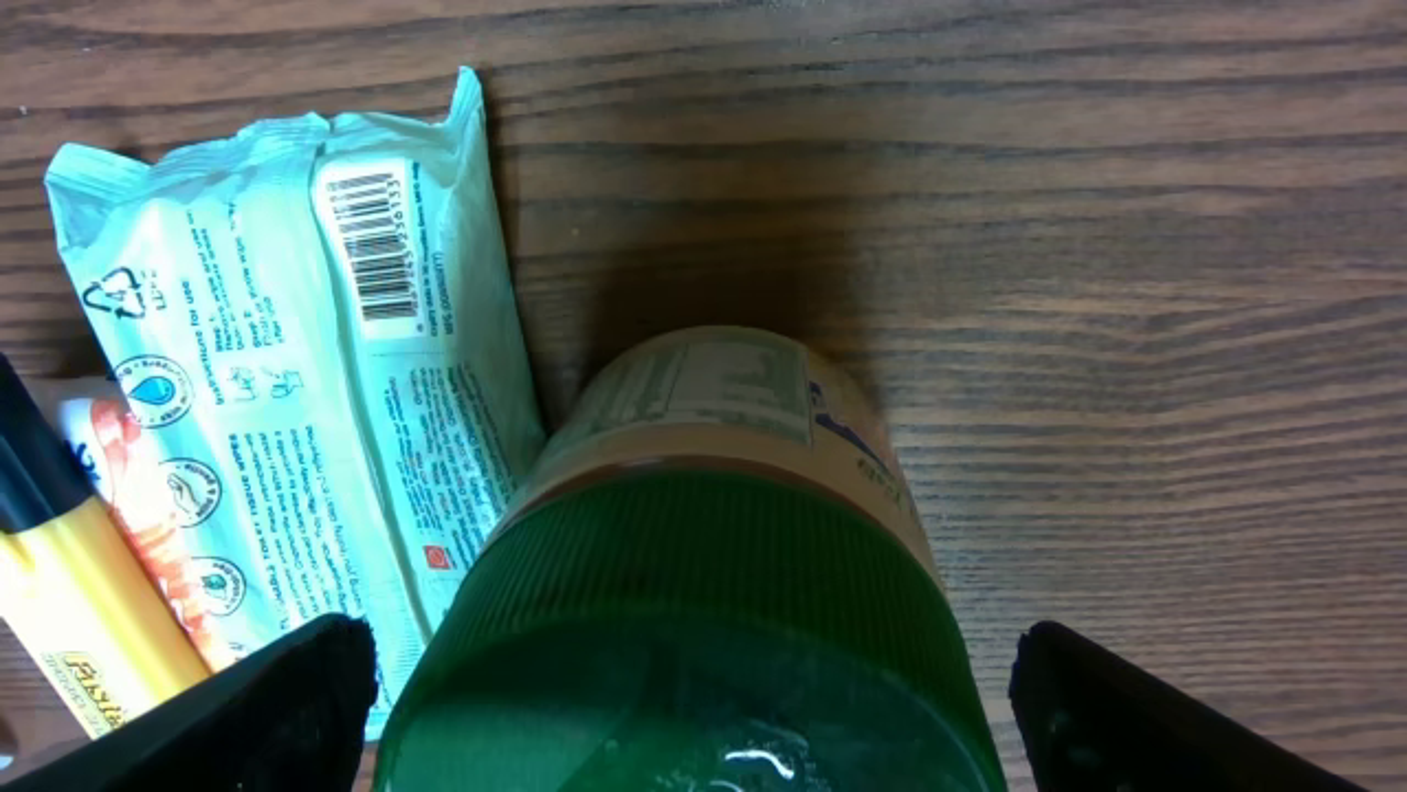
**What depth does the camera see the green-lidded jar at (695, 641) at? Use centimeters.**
About 6.0 cm.

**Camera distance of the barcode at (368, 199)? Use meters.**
I'd estimate 0.117 m.

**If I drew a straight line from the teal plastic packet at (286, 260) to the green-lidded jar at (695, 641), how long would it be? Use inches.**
Just about 4.0 in.

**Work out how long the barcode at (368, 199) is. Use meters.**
Around 0.023 m long.

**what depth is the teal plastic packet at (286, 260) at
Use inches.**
Approximately 4.7 in.

